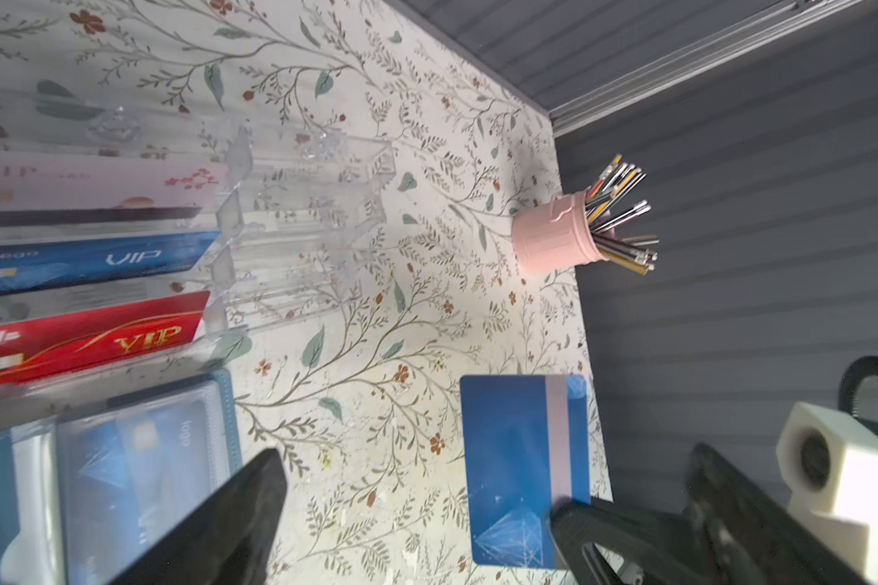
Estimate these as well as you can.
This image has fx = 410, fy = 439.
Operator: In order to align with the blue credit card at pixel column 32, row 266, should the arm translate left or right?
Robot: From what I can see, left.
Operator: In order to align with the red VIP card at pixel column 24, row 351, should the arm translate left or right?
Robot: From what I can see, left.
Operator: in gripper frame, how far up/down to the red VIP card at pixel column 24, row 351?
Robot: It's 3.4 cm down.
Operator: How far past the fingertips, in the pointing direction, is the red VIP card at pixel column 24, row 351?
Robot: I'd say 8.0 cm.
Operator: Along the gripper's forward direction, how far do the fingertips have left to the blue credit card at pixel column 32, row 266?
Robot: About 8.9 cm, forward only.
